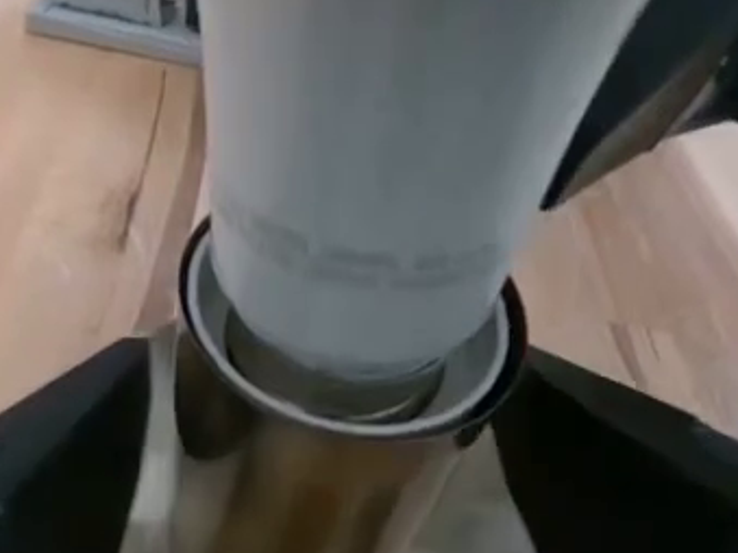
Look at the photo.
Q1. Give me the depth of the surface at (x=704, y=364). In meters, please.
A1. 0.189

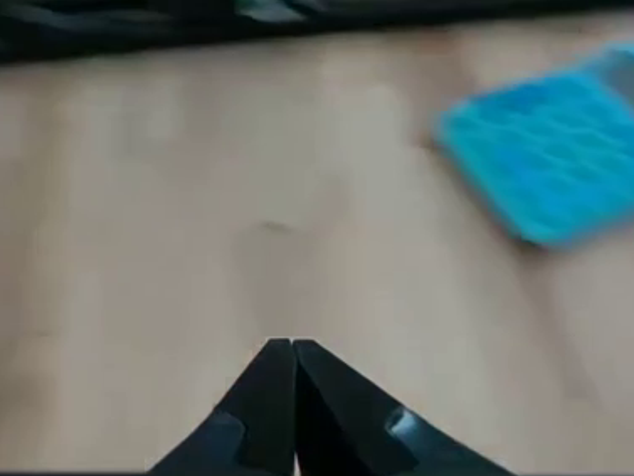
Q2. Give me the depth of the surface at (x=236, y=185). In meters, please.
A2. 0.341

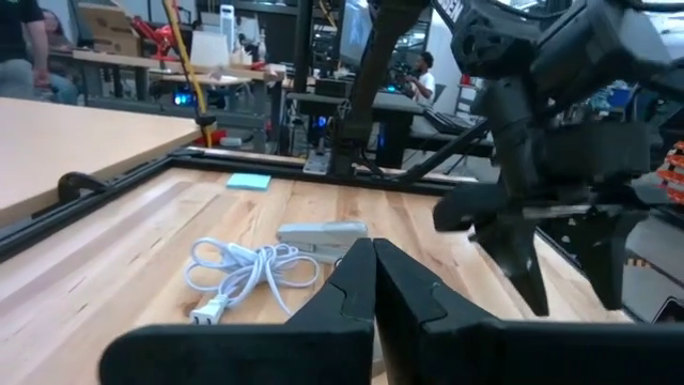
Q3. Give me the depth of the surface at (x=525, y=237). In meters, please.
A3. 0.278

